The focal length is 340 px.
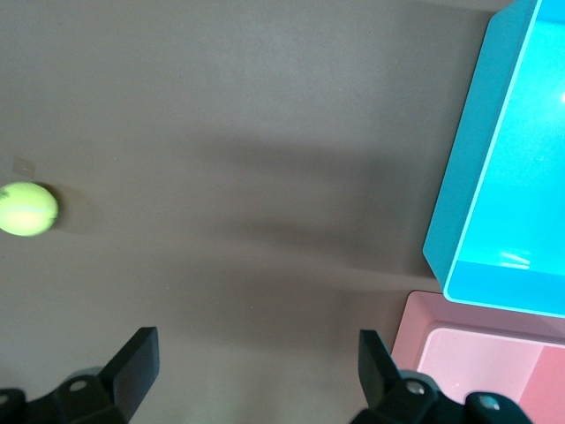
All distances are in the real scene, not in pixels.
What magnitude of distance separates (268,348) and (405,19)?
0.481 meters

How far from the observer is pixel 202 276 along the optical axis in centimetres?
49.4

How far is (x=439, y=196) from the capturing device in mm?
438

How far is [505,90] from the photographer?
0.316m

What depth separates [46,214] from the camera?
43.8 centimetres

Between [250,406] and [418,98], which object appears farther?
[250,406]

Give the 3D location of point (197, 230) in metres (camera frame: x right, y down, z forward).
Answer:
(-0.121, 0.024, 0.472)

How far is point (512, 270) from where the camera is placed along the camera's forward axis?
46.4 cm

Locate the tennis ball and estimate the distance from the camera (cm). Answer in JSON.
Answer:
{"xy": [28, 208], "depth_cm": 42.4}

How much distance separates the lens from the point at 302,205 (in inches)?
17.91

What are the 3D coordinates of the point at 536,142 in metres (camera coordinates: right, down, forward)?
(0.311, -0.087, 0.418)

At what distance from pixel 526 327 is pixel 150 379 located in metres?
0.461

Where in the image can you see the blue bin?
(494, 158)

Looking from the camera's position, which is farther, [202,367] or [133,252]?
[202,367]

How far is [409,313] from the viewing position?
1.571ft

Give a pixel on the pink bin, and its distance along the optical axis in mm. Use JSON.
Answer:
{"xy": [458, 353], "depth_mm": 515}

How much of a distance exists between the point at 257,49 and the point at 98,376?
1.236 ft

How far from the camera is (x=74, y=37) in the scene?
1.311ft

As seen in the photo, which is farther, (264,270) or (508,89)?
(264,270)

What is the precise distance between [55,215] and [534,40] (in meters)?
0.629
